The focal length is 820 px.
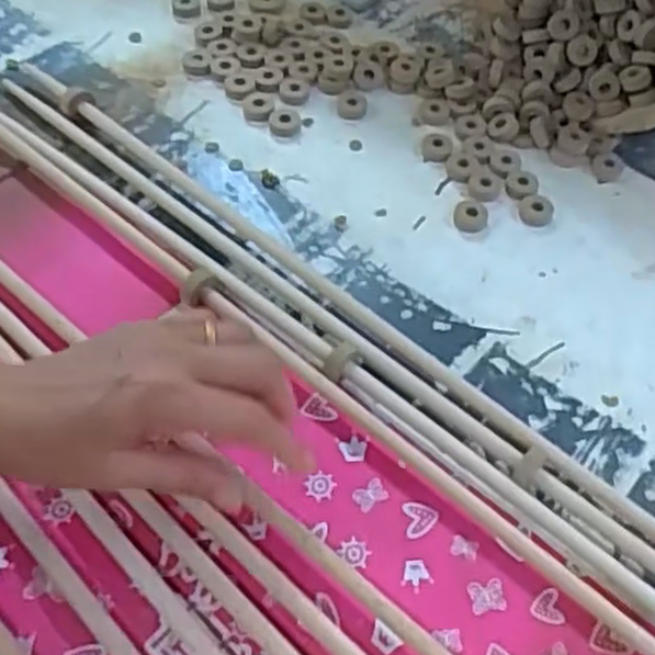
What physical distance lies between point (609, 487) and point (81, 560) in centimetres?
28.7

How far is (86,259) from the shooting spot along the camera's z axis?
55.6cm

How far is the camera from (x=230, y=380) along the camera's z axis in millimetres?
412

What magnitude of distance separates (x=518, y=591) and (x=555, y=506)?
5.1 centimetres

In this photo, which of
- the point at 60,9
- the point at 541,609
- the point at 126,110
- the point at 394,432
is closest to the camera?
the point at 541,609

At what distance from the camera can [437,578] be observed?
0.452 metres

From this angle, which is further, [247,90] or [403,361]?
[247,90]

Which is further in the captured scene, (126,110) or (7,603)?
(126,110)

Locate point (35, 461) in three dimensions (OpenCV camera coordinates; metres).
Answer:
(-0.129, 0.057, 0.397)

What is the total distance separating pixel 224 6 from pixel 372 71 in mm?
161

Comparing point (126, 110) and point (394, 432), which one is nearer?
point (394, 432)

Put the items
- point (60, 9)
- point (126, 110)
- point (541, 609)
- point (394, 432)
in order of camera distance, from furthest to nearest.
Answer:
1. point (60, 9)
2. point (126, 110)
3. point (394, 432)
4. point (541, 609)

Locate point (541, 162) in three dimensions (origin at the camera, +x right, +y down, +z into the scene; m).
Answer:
(0.171, -0.131, 0.625)

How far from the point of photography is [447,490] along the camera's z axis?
47.7cm

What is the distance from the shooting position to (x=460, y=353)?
532 mm

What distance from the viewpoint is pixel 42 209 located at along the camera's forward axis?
1.925 ft

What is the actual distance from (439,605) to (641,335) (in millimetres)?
226

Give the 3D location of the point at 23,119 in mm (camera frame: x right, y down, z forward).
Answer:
(-230, -163, 637)

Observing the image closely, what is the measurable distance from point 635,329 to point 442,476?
17.6 cm

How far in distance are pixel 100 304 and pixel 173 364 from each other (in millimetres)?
156

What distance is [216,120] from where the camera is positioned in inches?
25.64

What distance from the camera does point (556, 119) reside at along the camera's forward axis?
63.9 cm

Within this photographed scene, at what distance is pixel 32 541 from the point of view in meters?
0.458
